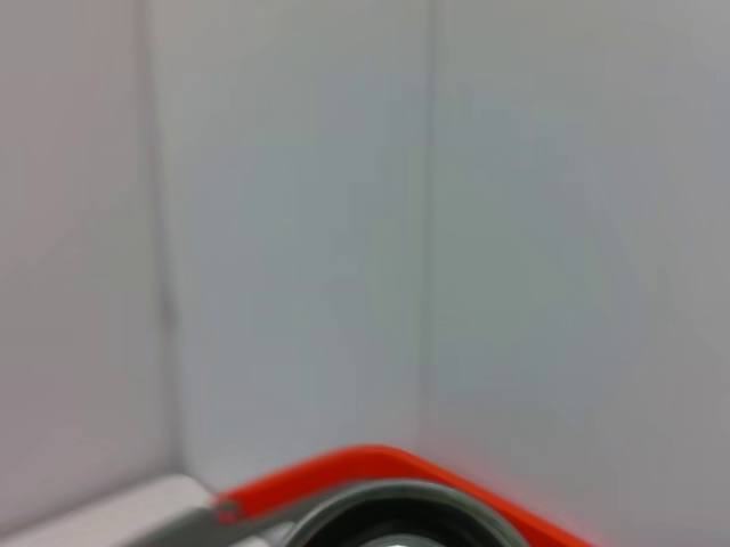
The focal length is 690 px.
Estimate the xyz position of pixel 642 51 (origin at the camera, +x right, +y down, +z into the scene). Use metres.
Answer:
(0.130, -0.108, 0.336)

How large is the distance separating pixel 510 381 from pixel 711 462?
0.125m

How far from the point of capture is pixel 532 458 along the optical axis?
1.440 feet

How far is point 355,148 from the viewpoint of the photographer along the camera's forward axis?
0.506m

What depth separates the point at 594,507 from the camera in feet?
1.343

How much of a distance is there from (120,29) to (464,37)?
1.328 ft

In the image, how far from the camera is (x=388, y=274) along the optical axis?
20.00 inches

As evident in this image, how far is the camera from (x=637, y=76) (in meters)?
0.341

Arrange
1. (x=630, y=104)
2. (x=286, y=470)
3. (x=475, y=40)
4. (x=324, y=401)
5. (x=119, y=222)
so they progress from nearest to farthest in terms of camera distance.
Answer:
(x=630, y=104) < (x=475, y=40) < (x=286, y=470) < (x=324, y=401) < (x=119, y=222)

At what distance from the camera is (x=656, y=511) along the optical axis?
0.380 meters

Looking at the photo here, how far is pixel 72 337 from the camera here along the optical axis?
72.8cm

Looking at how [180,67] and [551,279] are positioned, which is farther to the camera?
[180,67]

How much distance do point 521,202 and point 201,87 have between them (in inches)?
14.17

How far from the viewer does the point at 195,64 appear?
2.088 ft

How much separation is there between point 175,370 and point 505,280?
502 mm

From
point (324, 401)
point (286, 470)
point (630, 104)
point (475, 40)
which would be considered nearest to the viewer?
point (630, 104)

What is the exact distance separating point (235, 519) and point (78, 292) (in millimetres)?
368

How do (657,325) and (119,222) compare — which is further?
(119,222)

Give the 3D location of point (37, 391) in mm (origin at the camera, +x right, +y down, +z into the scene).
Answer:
(-345, 119, 719)

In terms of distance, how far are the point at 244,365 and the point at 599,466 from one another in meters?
0.387

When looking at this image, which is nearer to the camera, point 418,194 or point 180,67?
point 418,194

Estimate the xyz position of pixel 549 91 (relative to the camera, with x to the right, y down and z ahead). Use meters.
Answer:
(0.097, -0.101, 0.381)

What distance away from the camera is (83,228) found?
2.314 feet
